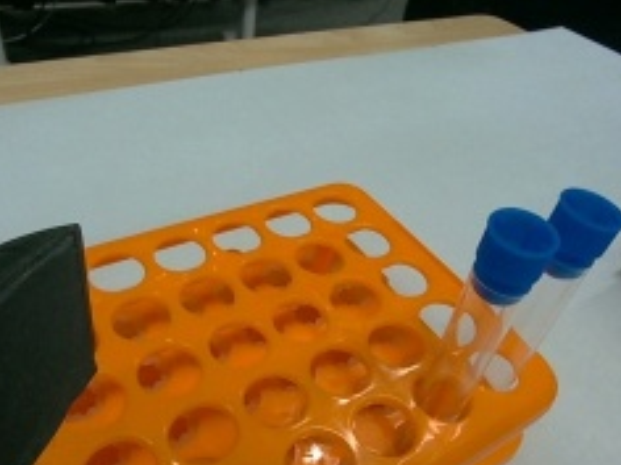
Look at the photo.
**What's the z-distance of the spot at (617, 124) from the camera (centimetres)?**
45.3

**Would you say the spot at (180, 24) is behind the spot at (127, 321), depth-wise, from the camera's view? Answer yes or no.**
yes

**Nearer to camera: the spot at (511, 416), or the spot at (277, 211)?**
spot at (511, 416)

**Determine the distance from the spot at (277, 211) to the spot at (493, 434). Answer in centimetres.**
11.4

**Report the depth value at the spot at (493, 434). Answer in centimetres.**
16.7

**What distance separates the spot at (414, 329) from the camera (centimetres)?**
19.1

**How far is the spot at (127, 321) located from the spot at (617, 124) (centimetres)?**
42.4

